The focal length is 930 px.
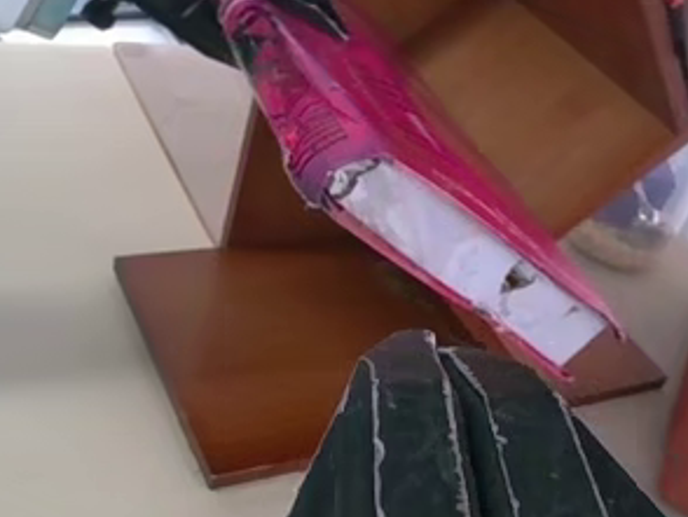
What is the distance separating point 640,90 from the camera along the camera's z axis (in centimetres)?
40.0

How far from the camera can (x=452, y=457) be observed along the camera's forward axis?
0.230 feet

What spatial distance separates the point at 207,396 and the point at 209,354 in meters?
0.028

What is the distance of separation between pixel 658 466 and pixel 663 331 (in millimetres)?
144

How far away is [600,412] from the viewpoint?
53.1cm

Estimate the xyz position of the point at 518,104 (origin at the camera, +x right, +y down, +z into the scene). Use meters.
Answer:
(0.087, -0.077, 0.458)

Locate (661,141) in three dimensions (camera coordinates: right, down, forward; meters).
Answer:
(0.140, -0.052, 0.405)

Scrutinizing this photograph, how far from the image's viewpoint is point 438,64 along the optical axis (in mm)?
498

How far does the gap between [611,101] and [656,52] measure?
8.1 cm

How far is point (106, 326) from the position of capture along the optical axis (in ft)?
1.528

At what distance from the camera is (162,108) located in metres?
0.658

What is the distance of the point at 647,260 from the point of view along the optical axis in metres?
0.697

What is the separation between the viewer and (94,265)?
50.1 centimetres

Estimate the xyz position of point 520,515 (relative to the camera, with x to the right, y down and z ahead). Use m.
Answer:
(0.013, 0.018, 0.065)

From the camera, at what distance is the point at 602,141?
0.422m
